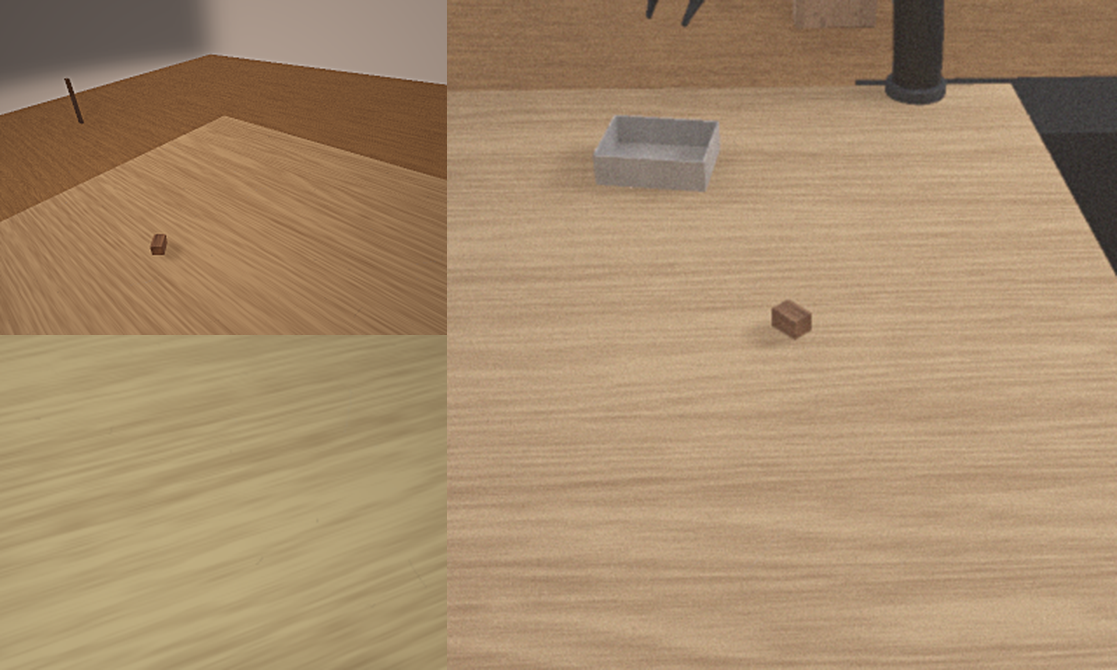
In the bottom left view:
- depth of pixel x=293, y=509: 39 cm
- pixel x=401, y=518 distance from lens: 40 cm
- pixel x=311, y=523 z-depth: 39 cm
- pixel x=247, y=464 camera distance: 42 cm
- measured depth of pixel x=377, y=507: 41 cm
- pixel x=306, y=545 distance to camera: 37 cm
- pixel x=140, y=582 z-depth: 34 cm
